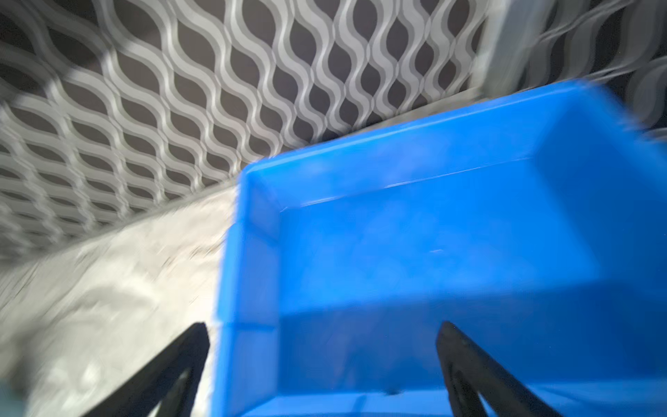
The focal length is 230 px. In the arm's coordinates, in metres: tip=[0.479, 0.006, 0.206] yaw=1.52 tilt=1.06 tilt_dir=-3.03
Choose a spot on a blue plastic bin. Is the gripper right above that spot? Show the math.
Blue plastic bin: pixel (433, 253)
Spot straight below the gripper: (367, 351)
Gap right in the picture ≈ 0.086 m
Gap up in the picture ≈ 0.093 m
Picture right, in the arm's axes = (cos(yaw), sin(yaw)) = (cos(1.52), sin(1.52)) = (0.051, 0.999)
Picture up, in the arm's axes = (-sin(yaw), cos(yaw)) = (-0.999, 0.051)
Move = gap right × picture right + gap up × picture up = 0.086 × (0.051, 0.999) + 0.093 × (-0.999, 0.051) = (-0.089, 0.091) m
New position = tip + move = (0.479, 0.006) + (-0.089, 0.091) = (0.390, 0.097) m
Distance to move = √((-0.089)² + 0.091²) = 0.127 m
Lined up (within 0.02 m)? 0.127 ≥ 0.02, so no
